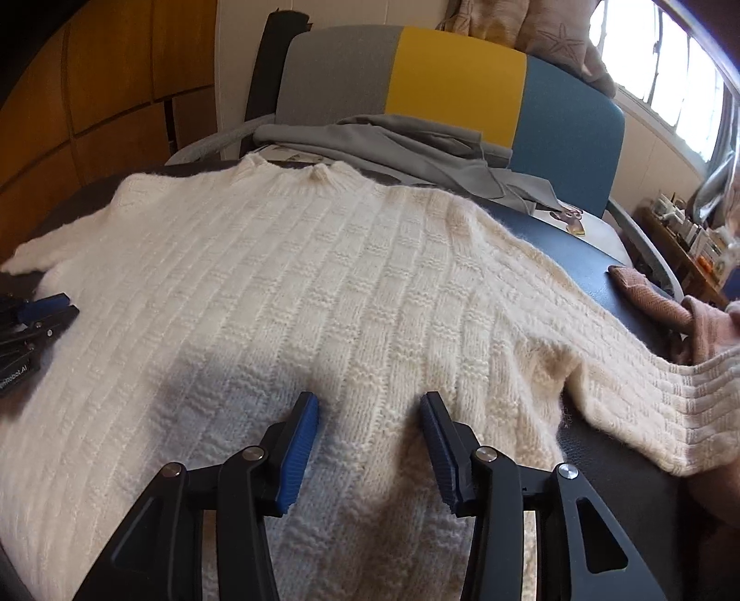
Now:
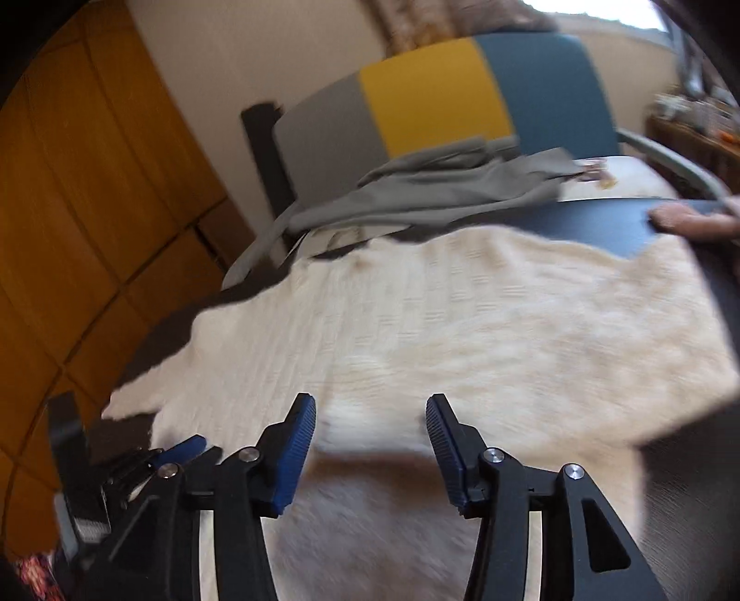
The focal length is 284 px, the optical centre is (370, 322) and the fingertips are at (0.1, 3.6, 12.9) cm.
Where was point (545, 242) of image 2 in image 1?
[511, 237]
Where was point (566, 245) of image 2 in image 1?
[532, 249]
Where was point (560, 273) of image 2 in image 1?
[519, 269]
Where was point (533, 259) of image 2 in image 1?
[494, 244]
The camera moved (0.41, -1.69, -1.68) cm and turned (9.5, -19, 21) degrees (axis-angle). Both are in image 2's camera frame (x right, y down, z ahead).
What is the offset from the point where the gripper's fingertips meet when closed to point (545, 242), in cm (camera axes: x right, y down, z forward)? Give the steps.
In image 1: (511, 237)
Lens distortion: too large to triangulate
Estimated depth ≈ 20.8 cm
Right of the camera ≈ 15.4 cm
Down from the camera ≈ -7.0 cm
Offset = (right, down, depth) - fingertips = (15.4, -7.0, 20.8) - (0.1, 3.6, 12.9) = (15.3, -10.6, 7.9) cm
Between the fingers? no
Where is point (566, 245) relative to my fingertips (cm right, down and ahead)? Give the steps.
In image 1: (532, 249)
Lens distortion: too large to triangulate
Estimated depth ≈ 19.6 cm
Right of the camera ≈ 17.1 cm
Down from the camera ≈ -6.7 cm
Offset = (right, down, depth) - fingertips = (17.1, -6.7, 19.6) - (0.1, 3.6, 12.9) = (17.0, -10.3, 6.7) cm
Between the fingers? no
